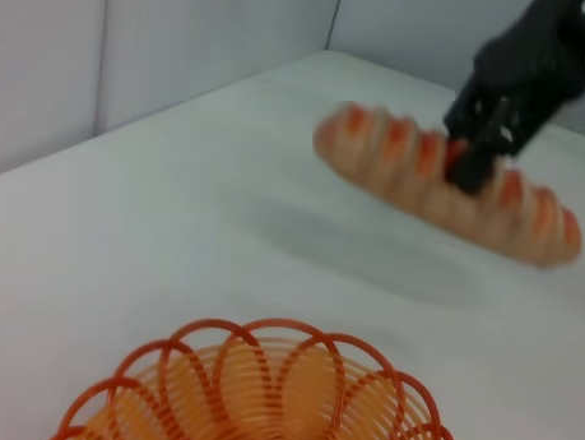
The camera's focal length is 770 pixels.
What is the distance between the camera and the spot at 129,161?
53.6 cm
